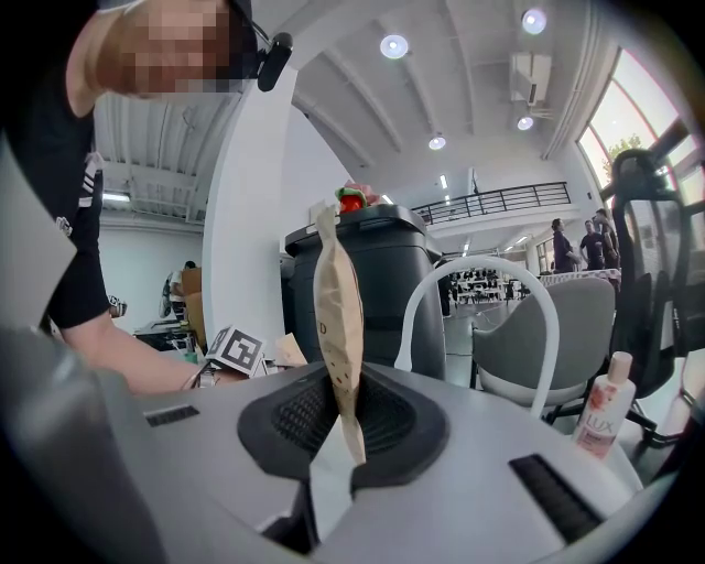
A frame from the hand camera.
Q1. So how far away from us is the bulging brown paper packet at 338,314 in this picture, in cm? Return JSON.
A1. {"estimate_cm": 8.2}

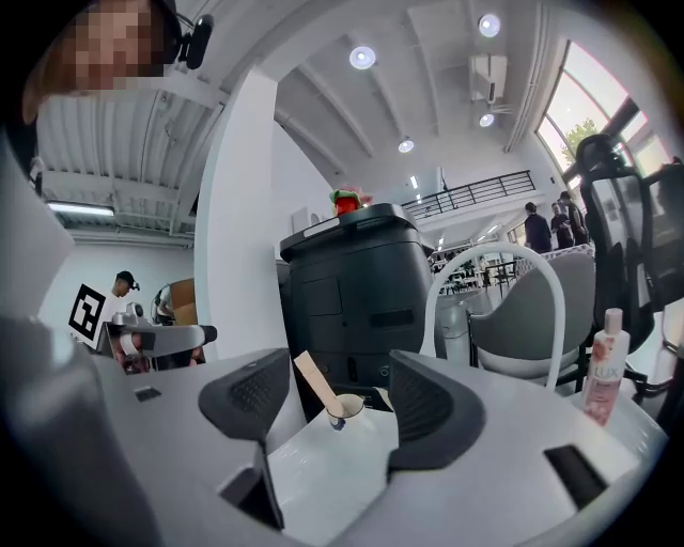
Q2. So how far away from us is pixel 360,197 in this picture, in cm? Return JSON.
A2. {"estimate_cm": 49.2}

